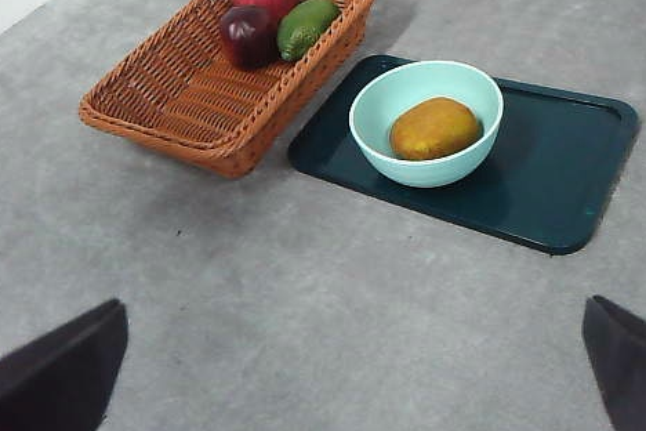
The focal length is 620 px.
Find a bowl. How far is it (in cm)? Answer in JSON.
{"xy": [378, 136], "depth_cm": 51.3}
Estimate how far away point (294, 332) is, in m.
0.438
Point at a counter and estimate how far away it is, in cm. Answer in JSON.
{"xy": [316, 294], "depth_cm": 45.6}
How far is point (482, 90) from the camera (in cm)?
49.7
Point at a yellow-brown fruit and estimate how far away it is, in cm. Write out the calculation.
Pixel: (434, 129)
Edges: (394, 150), (470, 111)
Apparent size = √((470 − 394)² + (150 − 111)²) = 85 px
Physical size ≈ 6.8 cm
Distance from the camera = focal length × physical size ÷ apparent size = 620 × 6.8 ÷ 85 = 49.6 cm
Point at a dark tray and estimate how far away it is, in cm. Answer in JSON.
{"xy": [565, 170], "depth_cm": 48.7}
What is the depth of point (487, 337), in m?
0.408
